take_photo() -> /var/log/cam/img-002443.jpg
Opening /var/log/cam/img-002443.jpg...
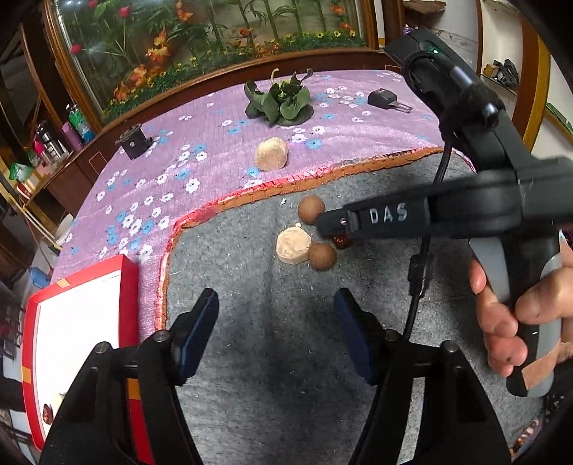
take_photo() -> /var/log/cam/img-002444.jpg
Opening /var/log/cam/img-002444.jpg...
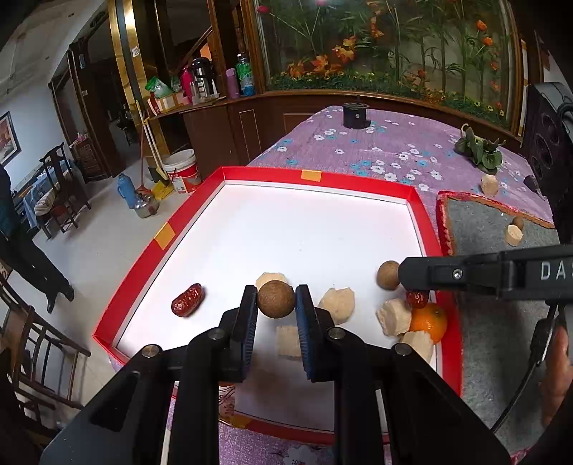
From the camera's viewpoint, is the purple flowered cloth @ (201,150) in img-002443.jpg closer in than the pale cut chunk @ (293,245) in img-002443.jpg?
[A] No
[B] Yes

[A]

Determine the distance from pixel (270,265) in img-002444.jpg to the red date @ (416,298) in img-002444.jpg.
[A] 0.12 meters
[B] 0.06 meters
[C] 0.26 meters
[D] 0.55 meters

[A]

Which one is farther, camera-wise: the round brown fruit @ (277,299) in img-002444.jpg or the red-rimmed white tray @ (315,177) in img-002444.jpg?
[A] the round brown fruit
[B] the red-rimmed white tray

[B]

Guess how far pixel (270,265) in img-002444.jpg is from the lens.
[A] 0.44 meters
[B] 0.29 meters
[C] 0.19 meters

[C]

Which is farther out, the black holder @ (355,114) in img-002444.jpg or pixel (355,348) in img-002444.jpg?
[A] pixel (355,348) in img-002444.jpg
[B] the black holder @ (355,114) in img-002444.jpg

[B]

